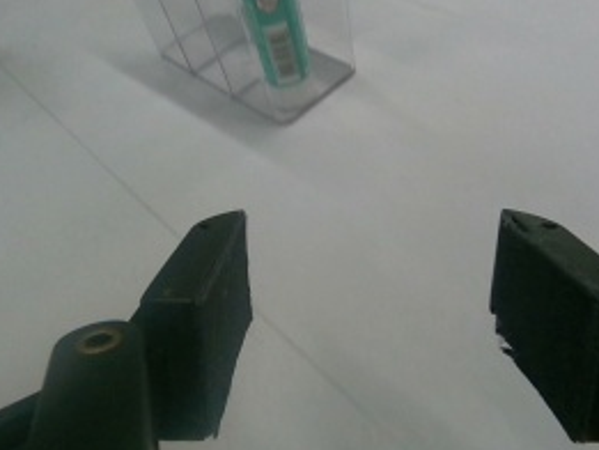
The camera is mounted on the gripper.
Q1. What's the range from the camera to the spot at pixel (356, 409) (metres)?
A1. Roughly 0.168 m from the viewpoint.

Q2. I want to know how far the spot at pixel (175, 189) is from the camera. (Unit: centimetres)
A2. Depth: 25.1 cm.

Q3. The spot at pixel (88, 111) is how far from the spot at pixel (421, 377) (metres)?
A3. About 0.251 m.

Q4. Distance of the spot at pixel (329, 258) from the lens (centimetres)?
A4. I'd say 20.7 cm.

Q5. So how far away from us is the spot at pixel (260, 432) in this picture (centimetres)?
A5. Around 17.1 cm.

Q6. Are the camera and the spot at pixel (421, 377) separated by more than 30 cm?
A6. no

